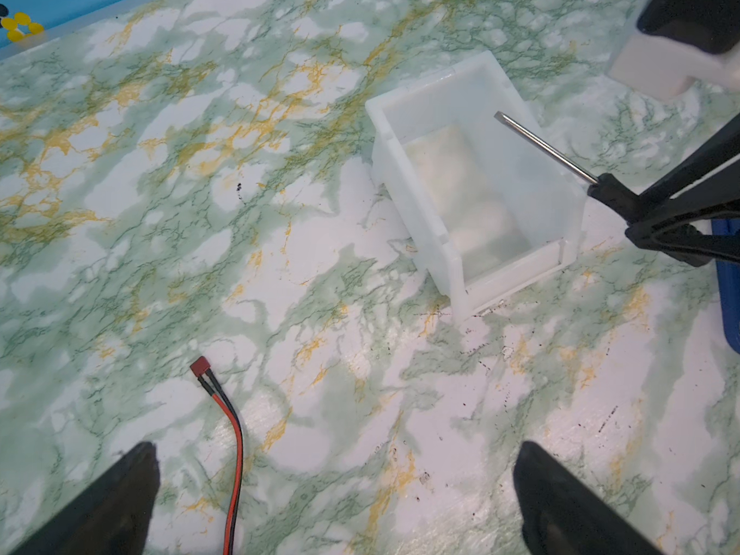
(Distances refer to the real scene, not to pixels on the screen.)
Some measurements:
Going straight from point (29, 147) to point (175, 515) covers 13.9 inches.
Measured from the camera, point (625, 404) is 13.7 inches away.
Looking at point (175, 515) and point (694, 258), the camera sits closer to point (694, 258).
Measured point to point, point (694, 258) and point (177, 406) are 14.6 inches apart.
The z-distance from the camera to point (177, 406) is 11.9 inches.
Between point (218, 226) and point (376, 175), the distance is 6.2 inches.
